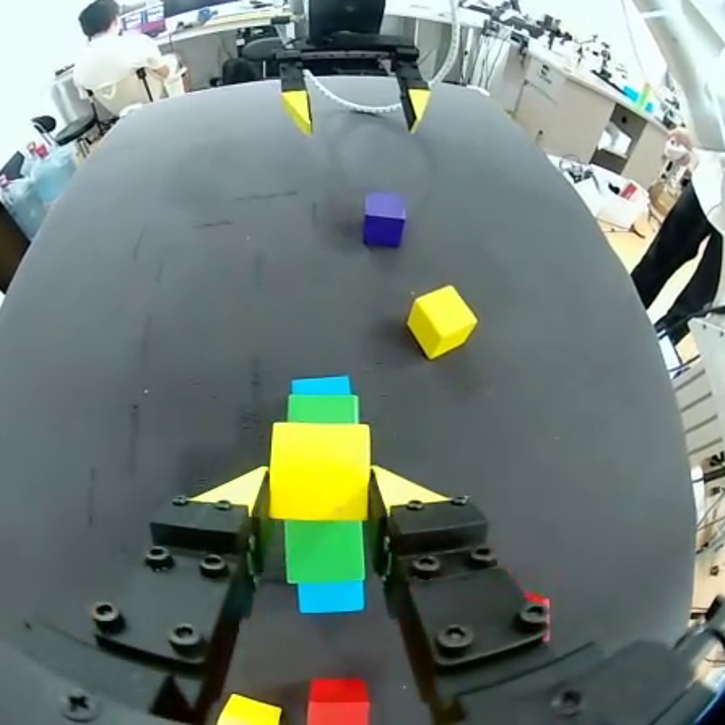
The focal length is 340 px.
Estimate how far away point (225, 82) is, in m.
1.628
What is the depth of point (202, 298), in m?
0.244
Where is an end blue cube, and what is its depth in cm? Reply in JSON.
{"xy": [384, 205], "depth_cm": 24.4}
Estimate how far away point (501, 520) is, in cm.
16.5
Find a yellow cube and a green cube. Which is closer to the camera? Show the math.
Yellow cube: at (441, 322), depth ≈ 19.5 cm
Green cube: at (319, 408), depth ≈ 14.2 cm
Comparison: 14.2 < 19.5
Closer to the camera: green cube
